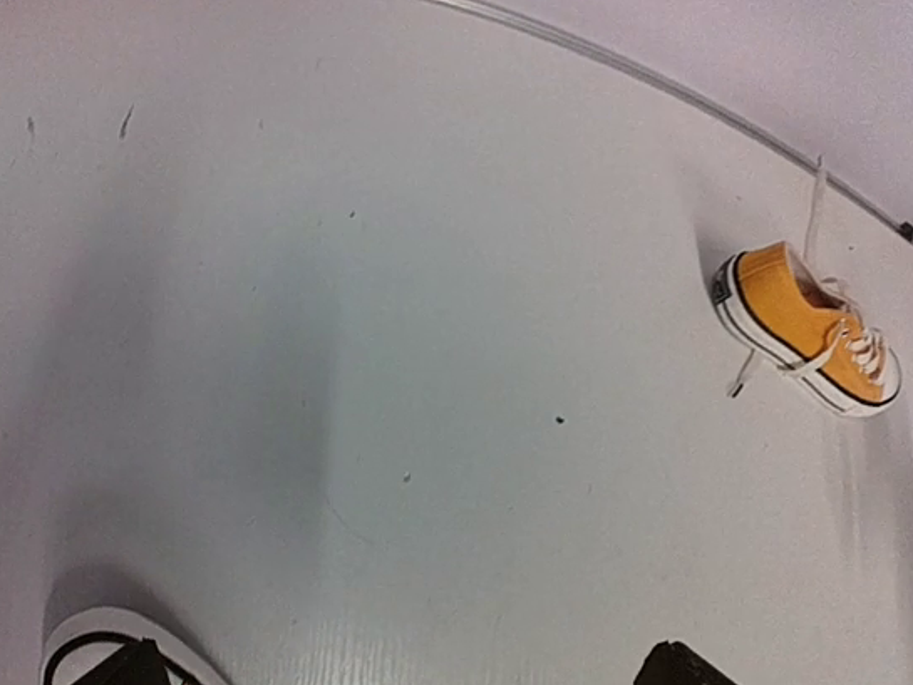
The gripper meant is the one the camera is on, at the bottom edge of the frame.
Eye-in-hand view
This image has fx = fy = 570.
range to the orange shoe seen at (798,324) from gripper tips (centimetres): 39.5
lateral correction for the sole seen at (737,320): right
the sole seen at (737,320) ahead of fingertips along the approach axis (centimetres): 29.1
